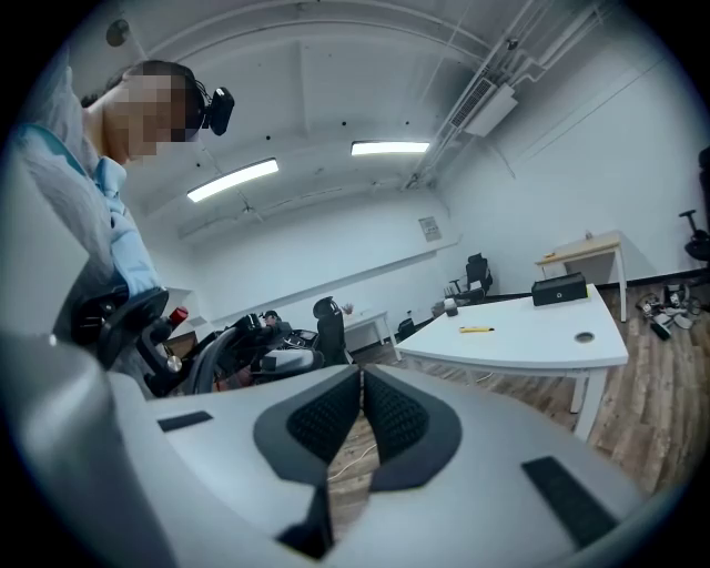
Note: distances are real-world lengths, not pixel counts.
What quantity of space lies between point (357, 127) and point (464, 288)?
354.0 cm

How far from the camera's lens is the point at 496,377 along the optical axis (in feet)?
3.540

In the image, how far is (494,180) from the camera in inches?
86.86

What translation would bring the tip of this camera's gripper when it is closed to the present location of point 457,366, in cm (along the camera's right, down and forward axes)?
(37.6, 26.8, 44.3)

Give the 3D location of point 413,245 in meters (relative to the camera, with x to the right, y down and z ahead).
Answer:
(1.086, -0.747, 3.326)

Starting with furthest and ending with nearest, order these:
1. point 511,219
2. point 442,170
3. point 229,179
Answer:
point 442,170 > point 511,219 > point 229,179

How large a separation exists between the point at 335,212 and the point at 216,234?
246.6cm

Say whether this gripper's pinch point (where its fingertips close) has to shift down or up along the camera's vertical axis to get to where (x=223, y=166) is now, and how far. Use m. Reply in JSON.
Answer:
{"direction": "up", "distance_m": 1.677}

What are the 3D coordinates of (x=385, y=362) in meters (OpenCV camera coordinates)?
(0.375, 1.187, 2.346)

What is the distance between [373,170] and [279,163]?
173.1 cm

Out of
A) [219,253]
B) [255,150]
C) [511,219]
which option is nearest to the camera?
[255,150]

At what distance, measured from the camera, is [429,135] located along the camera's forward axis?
230.5 cm

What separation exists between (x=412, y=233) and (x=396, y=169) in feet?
4.516

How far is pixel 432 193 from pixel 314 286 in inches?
132.98

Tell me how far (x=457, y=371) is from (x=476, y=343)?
1231 mm

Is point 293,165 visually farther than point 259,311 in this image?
No

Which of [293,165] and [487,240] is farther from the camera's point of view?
[487,240]

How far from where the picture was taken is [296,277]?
292.7 cm

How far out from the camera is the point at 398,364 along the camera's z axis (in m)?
2.161

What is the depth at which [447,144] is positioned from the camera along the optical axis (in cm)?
230.0

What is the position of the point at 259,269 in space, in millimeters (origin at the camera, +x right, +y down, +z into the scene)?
(-1859, -242, 2826)

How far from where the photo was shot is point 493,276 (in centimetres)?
292.0

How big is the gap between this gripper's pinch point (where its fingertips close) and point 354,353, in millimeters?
3159

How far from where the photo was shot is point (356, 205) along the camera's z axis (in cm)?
321.9

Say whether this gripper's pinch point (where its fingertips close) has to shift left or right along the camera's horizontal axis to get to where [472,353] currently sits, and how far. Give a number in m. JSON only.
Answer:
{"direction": "right", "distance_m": 0.401}

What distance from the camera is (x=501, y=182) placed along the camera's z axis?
2091mm

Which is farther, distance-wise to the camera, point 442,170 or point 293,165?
point 442,170
